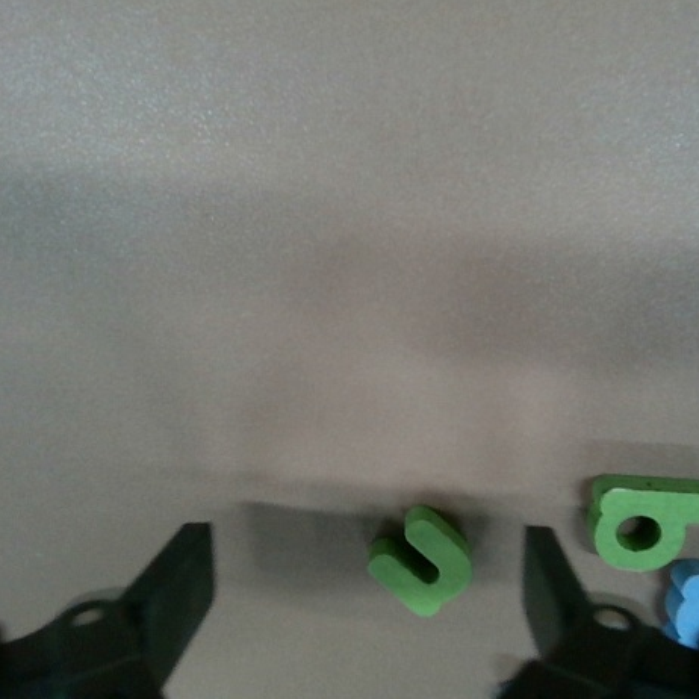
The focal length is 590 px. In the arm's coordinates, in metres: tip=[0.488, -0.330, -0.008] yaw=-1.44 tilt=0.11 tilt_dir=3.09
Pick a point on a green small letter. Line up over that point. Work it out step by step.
Green small letter: at (422, 559)
Going straight down, the gripper lands at: (367, 564)
Gap right in the image ≈ 0.015 m
Gap up in the image ≈ 0.001 m
Image right, in the arm's axes = (cos(yaw), sin(yaw)) = (cos(-1.44), sin(-1.44)) = (0.130, -0.991)
Image up, in the arm's axes = (-sin(yaw), cos(yaw)) = (0.991, 0.130)
Move = gap right · image right + gap up · image up = 0.015 · (0.130, -0.991) + 0.001 · (0.991, 0.130) = (0.003, -0.015) m
New position = tip + move = (0.488, -0.330) + (0.003, -0.015) = (0.491, -0.345) m
Distance to move = √(0.003² + (-0.015)²) = 0.015 m
Lined up already (within 0.02 m)? 0.015 < 0.02, so yes
